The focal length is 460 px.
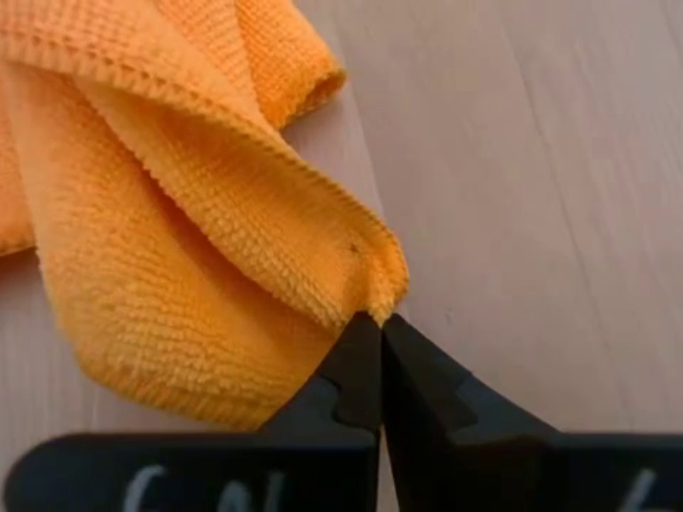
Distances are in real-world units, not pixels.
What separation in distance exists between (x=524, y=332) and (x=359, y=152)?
0.060 m

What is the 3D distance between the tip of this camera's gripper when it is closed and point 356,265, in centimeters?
1.8

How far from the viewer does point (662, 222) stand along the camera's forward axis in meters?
0.118

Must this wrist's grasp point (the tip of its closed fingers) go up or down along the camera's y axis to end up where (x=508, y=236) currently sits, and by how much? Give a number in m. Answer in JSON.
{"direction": "up", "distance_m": 0.024}

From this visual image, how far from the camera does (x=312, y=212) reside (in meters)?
0.108

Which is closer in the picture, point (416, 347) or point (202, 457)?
point (202, 457)

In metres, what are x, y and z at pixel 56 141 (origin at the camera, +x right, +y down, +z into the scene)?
(-0.061, -0.024, 0.098)

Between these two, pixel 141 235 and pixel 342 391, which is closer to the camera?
pixel 342 391

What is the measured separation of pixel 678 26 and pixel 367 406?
13.8 centimetres

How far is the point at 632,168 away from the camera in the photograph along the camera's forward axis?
4.72 inches

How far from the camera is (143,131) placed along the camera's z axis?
9.7 centimetres

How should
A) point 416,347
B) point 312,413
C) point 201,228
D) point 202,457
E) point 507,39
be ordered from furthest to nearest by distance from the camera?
point 507,39 → point 201,228 → point 416,347 → point 312,413 → point 202,457

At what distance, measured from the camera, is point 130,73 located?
8.7 centimetres

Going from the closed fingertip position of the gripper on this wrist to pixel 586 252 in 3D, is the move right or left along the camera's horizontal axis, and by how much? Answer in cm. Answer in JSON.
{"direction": "right", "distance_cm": 5.1}

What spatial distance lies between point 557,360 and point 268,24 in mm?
107

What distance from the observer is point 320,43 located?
0.113 meters

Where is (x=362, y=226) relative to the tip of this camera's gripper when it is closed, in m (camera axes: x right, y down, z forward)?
(-0.006, -0.026, 0.000)

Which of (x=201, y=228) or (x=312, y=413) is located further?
(x=201, y=228)

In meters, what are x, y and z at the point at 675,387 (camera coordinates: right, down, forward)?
(0.082, 0.032, 0.112)

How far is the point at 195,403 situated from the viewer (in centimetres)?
10.0

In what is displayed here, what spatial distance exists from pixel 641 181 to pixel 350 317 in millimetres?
84

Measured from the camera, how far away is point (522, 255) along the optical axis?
0.377 feet

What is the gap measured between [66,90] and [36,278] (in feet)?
0.148

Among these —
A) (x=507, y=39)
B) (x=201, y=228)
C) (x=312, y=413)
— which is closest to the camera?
(x=312, y=413)

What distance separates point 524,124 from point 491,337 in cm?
5.6

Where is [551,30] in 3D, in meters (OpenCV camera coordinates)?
(0.057, -0.061, 0.124)

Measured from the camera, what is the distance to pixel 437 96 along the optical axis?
0.120m
